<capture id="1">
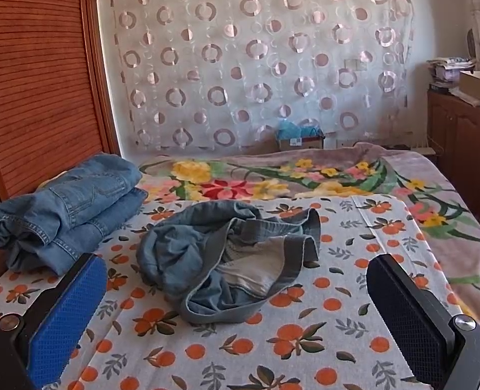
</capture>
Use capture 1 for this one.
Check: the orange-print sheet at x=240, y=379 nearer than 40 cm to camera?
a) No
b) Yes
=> b
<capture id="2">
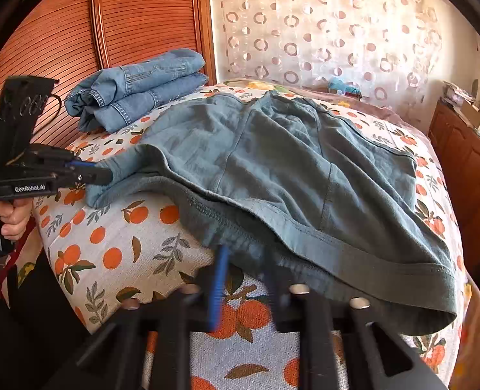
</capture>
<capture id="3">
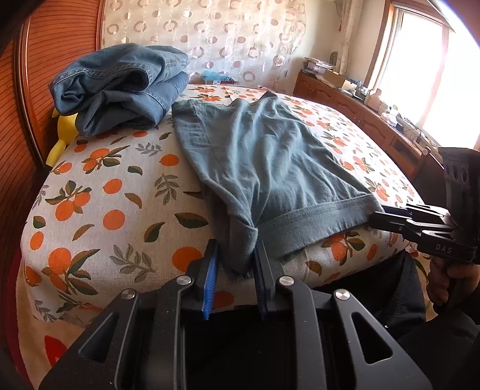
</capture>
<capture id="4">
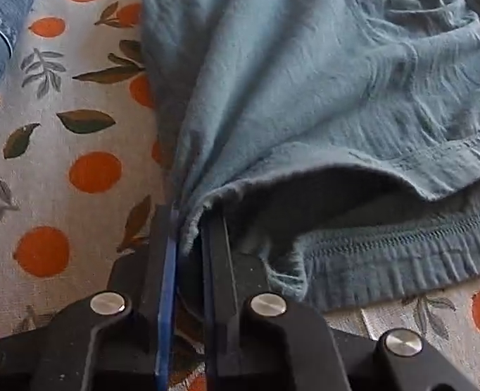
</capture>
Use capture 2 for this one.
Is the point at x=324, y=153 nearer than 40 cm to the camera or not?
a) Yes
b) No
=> a
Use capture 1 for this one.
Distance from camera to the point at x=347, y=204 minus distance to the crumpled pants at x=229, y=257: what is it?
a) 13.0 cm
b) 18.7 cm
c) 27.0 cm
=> a
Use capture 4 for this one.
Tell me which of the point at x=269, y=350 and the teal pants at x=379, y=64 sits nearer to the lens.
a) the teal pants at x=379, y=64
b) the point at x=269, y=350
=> b
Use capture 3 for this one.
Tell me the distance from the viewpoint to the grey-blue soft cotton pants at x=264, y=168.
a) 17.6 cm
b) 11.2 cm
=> a
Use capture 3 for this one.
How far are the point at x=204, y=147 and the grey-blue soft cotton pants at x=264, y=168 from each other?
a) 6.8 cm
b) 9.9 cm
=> a
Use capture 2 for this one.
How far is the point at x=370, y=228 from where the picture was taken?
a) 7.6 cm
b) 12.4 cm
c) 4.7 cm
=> b
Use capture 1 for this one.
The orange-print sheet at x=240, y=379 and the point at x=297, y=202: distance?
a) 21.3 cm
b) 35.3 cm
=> b
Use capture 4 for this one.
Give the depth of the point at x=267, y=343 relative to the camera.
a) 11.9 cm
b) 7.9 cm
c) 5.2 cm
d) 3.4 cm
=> b
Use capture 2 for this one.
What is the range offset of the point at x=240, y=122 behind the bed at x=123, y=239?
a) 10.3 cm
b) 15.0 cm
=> a
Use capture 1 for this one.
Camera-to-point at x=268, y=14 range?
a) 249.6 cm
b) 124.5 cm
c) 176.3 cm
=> c
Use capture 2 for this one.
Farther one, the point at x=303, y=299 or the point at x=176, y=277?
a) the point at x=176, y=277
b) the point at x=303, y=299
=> a
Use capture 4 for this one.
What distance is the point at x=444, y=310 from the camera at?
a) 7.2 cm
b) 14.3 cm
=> b
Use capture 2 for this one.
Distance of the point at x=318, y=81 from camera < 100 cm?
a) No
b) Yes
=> a
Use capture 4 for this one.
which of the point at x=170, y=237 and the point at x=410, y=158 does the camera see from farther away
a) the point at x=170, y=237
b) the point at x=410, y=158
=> b
